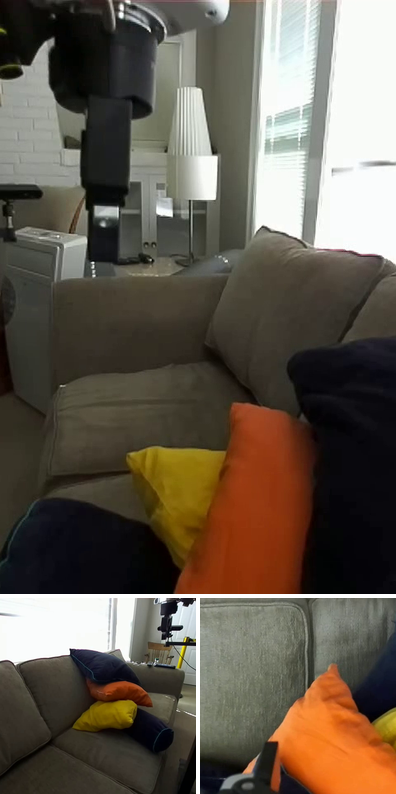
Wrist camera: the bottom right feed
### How far away does the orange pillow @ (x=349, y=753) sit from the point where this was shot?
~0.485 m

### How much extra depth does the spot at pixel (x=294, y=651) have over the spot at pixel (x=294, y=710)?
~0.179 m

### Identify whichever of the spot at pixel (x=365, y=730) and the spot at pixel (x=255, y=635) lies farther from the camera.
the spot at pixel (x=255, y=635)

### Looking at this photo, what's the depth of the spot at pixel (x=309, y=749)?
~0.505 m

